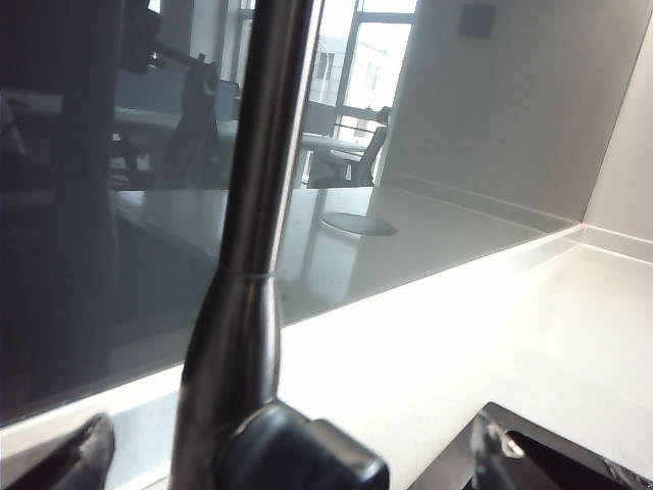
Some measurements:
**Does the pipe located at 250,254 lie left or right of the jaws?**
Left

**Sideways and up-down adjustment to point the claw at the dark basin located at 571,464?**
Right: 17.9 centimeters / down: 22.3 centimeters

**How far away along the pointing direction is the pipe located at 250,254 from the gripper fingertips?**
8.9 centimeters

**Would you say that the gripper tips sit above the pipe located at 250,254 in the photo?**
No

